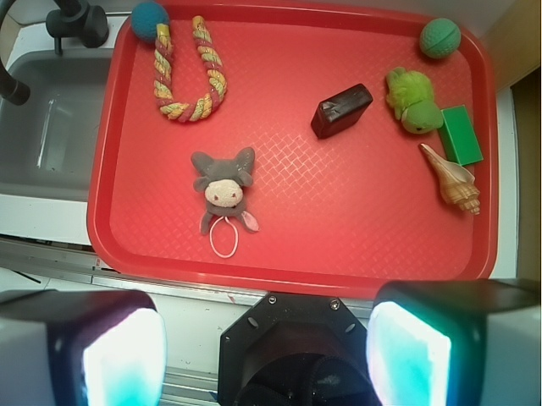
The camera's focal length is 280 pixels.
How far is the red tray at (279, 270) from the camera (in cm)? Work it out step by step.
Physical size ~ 41.5 cm
Opposite edges: (101, 127), (496, 166)
Apparent size = sqrt((496 - 101)**2 + (166 - 127)**2) = 397 px
Distance = focal length * physical size / apparent size = 280 * 41.5 / 397 = 29.3 cm
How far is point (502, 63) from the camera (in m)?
0.265
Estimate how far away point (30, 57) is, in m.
0.314
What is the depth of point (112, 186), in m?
0.293
